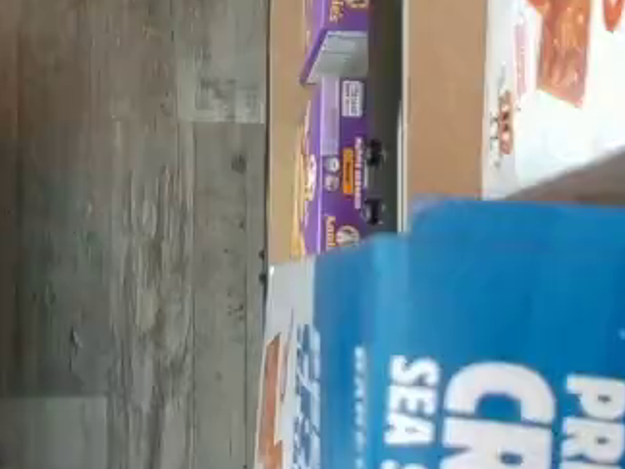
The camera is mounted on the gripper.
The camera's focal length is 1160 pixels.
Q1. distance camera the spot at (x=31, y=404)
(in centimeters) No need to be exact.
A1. About 104 cm.

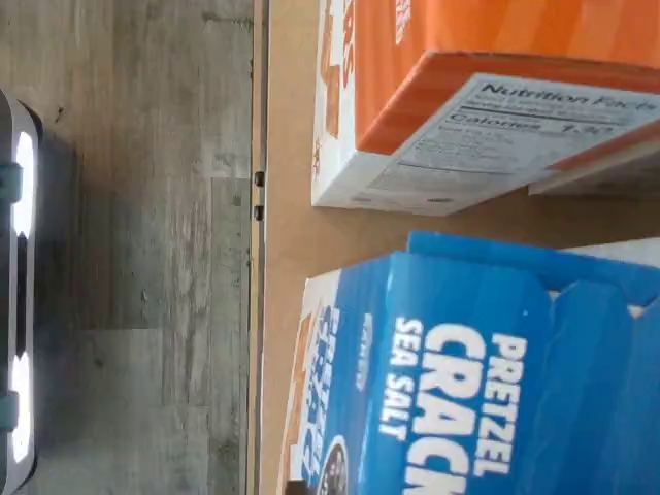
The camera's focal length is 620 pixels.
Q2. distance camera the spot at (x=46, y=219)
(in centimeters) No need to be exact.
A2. About 99 cm.

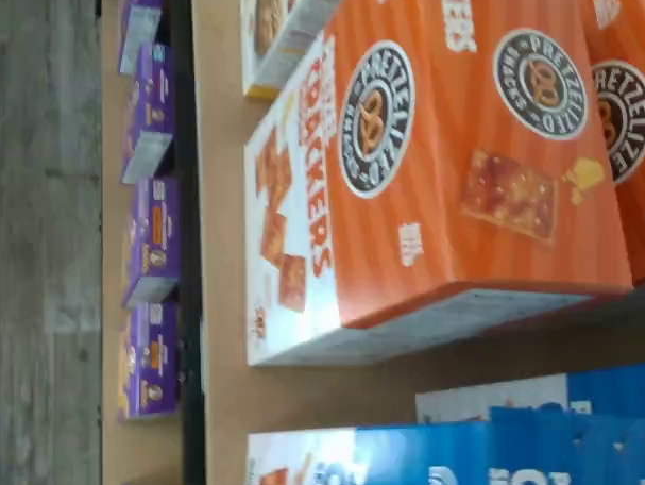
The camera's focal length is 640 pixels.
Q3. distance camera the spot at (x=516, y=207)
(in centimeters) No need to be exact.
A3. About 20 cm.

